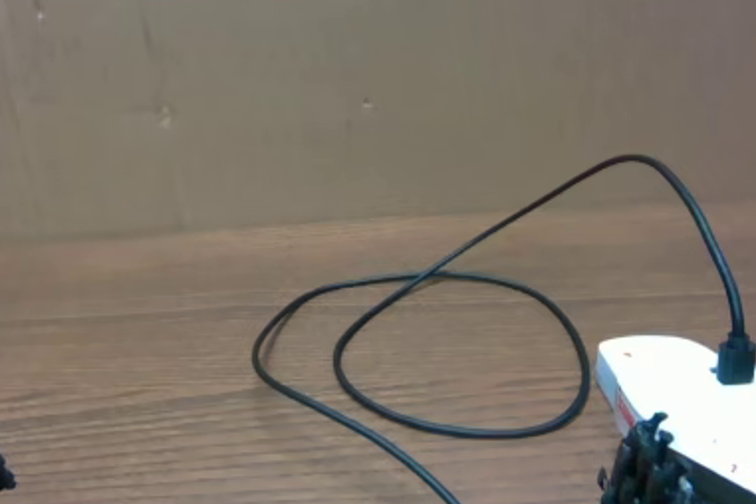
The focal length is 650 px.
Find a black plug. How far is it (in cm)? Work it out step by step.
Position in the image: (735, 362)
Opposite edges: (736, 334), (736, 383)
Span in pixels = 383 - 334 = 49 px
Actual span ≈ 2.3 cm
Depth = focal length × actual span / span in pixels = 650 × 2.3 / 49 = 30.5 cm
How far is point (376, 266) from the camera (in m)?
0.53
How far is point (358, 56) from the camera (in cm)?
56.1
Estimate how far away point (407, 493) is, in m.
0.32
